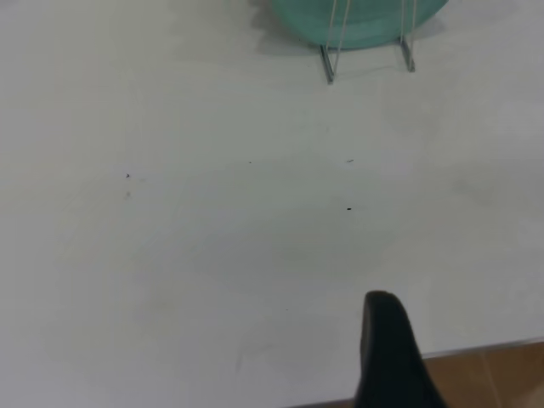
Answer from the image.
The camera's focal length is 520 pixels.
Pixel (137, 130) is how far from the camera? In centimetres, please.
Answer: I'd say 52.4 centimetres.
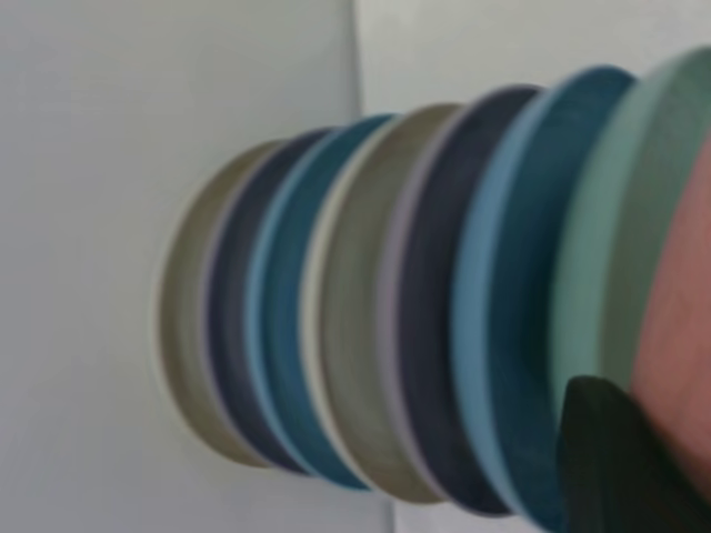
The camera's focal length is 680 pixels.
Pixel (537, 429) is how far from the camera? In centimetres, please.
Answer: I'd say 23.9 centimetres.
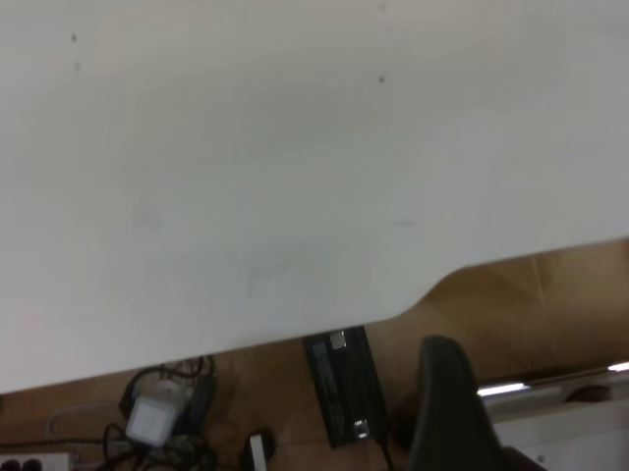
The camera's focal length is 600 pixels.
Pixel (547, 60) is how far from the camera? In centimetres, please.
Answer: I'd say 40.8 centimetres.
